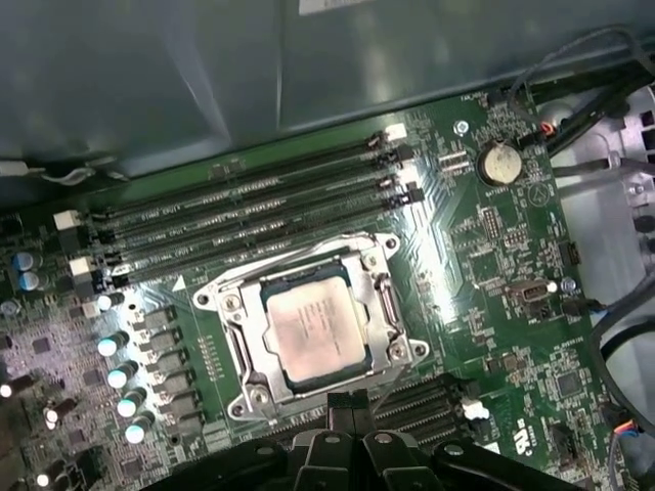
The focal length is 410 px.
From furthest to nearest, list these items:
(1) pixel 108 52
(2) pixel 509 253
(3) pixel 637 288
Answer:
(2) pixel 509 253
(3) pixel 637 288
(1) pixel 108 52

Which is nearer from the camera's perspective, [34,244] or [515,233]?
[34,244]

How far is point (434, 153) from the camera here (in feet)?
0.672

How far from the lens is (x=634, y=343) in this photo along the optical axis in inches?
9.17

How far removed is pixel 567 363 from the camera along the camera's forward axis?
0.216 meters

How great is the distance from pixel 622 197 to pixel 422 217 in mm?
129

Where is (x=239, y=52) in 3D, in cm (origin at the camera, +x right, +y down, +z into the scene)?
(-2.3, -5.2, 10.7)

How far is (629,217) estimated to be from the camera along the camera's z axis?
9.24 inches

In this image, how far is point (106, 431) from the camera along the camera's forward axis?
0.611 feet

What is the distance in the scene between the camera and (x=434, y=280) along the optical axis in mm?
205

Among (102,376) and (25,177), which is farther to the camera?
(102,376)

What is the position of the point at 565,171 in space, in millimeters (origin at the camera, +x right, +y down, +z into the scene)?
(137, -45, 230)

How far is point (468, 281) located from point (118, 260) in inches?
6.65

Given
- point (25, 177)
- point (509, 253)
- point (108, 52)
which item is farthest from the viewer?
point (509, 253)

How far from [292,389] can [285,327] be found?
0.031m

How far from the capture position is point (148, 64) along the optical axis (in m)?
0.102

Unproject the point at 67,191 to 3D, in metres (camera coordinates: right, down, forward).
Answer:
(-0.114, -0.026, 0.178)

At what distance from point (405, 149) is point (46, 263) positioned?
17.1 centimetres

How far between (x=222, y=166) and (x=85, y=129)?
0.222 ft

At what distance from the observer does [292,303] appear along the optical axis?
0.618ft

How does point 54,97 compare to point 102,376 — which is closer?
point 54,97

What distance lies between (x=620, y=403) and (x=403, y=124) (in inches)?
7.24

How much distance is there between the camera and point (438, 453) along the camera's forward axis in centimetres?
10.1
